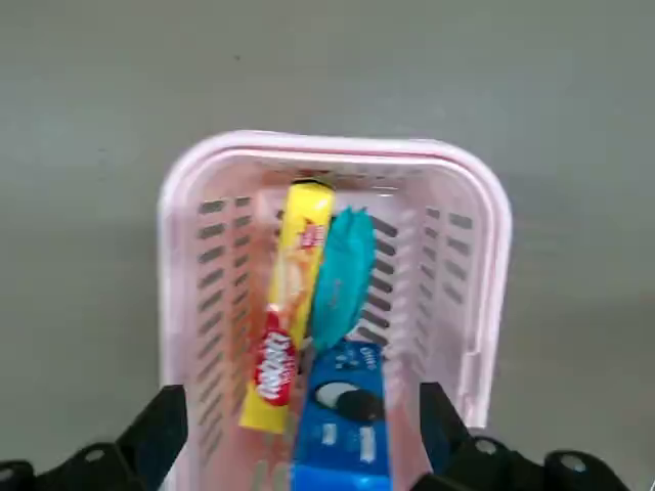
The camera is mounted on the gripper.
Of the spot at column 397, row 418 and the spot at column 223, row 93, the spot at column 223, row 93 is lower.
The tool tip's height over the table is 22.9 cm.
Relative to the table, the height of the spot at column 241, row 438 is 7.0 cm.
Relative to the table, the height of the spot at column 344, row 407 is 11.5 cm.
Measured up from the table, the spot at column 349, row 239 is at 5.1 cm.
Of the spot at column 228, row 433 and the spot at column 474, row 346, the spot at column 474, row 346 is higher.
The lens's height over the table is 37.4 cm.
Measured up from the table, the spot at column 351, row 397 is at 10.2 cm.
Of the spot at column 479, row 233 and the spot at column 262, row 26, the spot at column 479, row 233 is higher.
